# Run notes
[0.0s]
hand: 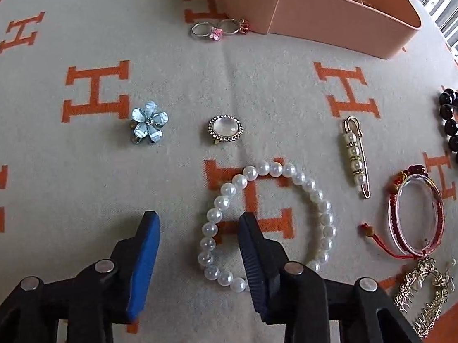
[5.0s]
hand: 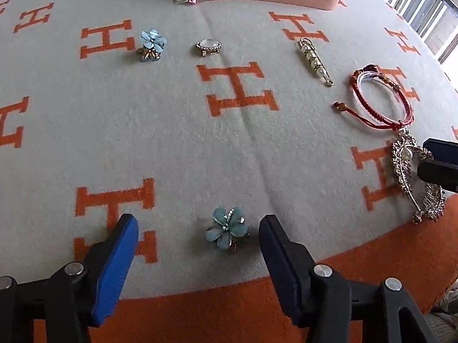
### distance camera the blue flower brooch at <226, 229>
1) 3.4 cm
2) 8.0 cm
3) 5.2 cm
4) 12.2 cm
4)

